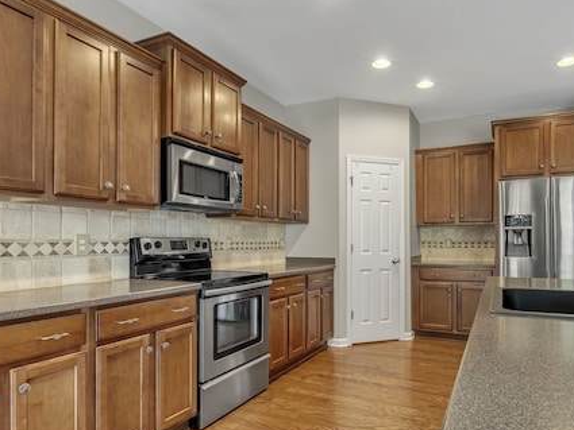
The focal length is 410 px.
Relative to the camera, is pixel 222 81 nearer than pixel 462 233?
Yes

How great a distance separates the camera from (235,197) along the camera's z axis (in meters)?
3.12

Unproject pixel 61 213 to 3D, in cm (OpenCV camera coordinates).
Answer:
(-124, 0, 234)

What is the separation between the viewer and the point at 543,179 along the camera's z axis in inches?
156

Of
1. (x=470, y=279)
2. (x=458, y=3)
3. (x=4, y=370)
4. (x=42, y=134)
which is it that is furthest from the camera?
(x=470, y=279)

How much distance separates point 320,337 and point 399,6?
9.42 ft

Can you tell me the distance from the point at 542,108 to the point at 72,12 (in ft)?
15.3

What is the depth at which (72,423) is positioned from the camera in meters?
1.72

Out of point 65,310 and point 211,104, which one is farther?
point 211,104

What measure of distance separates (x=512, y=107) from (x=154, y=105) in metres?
3.96

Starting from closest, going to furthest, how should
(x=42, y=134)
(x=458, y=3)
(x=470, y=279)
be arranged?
(x=42, y=134) → (x=458, y=3) → (x=470, y=279)

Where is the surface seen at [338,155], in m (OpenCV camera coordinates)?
(0.56, -0.62, 4.37)

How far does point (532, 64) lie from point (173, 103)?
3.03 metres

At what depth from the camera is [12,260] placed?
2.10 metres

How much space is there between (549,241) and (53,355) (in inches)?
163

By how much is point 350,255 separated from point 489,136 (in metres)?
2.30

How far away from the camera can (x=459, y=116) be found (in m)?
4.97

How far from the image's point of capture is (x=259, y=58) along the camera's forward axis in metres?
3.58

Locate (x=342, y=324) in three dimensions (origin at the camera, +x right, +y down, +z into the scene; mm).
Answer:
(592, 1163, 4221)

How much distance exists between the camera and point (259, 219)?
372cm

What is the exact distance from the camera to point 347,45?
3.27 m

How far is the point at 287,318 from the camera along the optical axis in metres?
3.38

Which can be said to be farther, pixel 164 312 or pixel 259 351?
pixel 259 351
